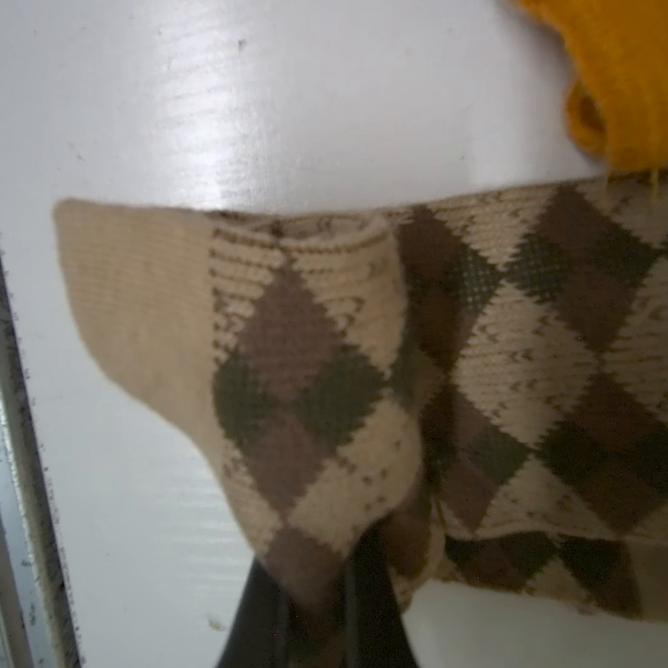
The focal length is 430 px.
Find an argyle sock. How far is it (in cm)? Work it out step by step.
Position in the image: (551, 372)
Opposite edges: (484, 193), (505, 591)
Size in pixels = √((505 - 484)² + (591 - 193)²) = 399 px
Real size ≈ 8.5 cm
Depth = focal length × real size / size in pixels = 430 × 8.5 / 399 = 9.2 cm
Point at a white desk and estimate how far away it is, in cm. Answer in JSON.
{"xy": [181, 84], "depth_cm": 10.7}
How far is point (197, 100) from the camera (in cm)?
10.7
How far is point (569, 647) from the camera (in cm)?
11.5
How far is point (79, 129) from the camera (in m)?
0.113
